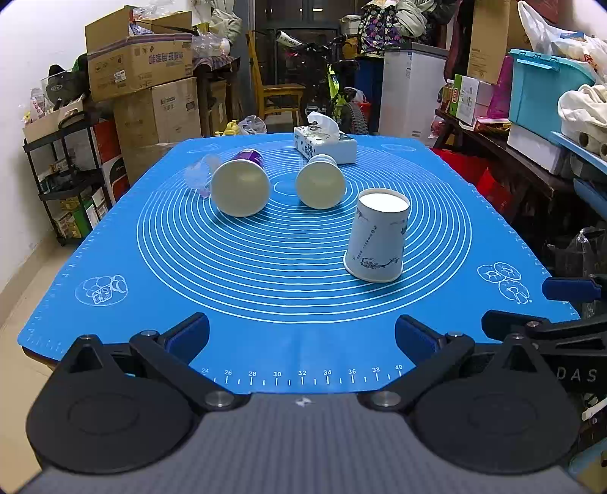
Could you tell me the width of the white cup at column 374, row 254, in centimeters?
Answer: 5 centimeters.
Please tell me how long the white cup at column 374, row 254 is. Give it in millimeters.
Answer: 94 millimeters.
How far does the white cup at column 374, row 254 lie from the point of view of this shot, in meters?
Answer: 0.26 meters.
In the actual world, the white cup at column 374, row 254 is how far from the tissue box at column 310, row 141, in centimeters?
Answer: 32 centimeters.
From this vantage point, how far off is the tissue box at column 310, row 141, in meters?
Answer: 0.50 meters.
